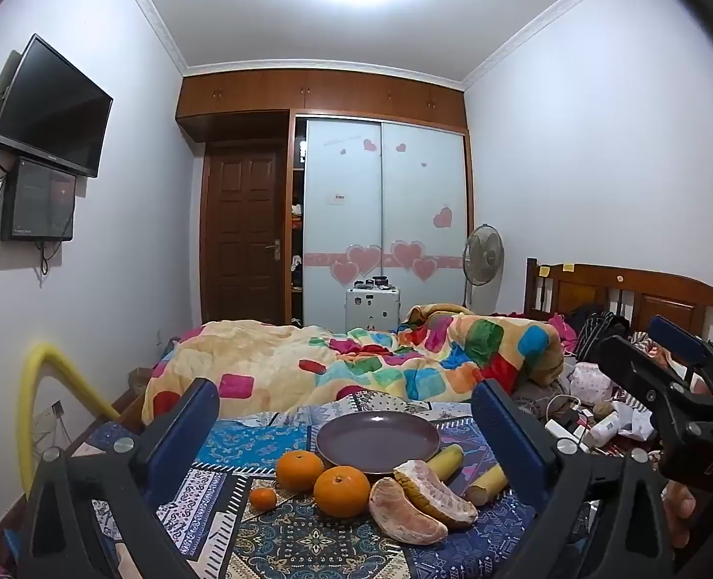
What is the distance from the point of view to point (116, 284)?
1.330m

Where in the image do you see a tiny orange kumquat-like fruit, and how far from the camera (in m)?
[262, 499], 0.276 m

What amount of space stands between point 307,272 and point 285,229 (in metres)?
0.369

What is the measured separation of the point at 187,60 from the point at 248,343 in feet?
8.159

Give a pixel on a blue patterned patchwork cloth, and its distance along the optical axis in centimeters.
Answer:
(294, 543), 22.8 centimeters

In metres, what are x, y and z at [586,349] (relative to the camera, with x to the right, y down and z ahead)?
(0.922, 0.233, 0.942)

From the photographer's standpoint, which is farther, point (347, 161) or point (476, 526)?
point (347, 161)

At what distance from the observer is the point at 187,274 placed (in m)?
2.565

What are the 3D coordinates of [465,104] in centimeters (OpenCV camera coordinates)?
(102.5, -172.3, 232.1)

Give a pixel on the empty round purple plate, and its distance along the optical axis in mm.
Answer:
(377, 443), 440 mm

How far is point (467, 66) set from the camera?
1975 millimetres

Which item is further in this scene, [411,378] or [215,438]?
[411,378]

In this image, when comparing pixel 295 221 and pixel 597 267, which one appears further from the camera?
pixel 295 221

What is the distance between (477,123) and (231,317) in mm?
2867

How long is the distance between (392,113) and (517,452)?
264.8cm

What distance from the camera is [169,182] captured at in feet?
6.630

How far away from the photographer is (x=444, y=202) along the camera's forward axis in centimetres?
238.5

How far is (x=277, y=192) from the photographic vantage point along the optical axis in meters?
2.702

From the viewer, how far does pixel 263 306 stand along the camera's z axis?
2.764 meters

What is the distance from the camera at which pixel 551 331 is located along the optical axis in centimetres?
74.6
